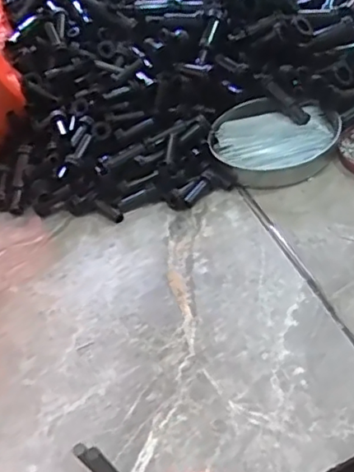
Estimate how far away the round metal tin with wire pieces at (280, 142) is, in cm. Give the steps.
Endpoints: (207, 140), (338, 139)
Real span ≈ 13.4 cm
Span in the image = √((338 - 207)² + (140 - 139)²) = 131 px
Focal length ≈ 560 px
Depth = focal length · real span / span in the image = 560 · 13.4 / 131 = 57.3 cm
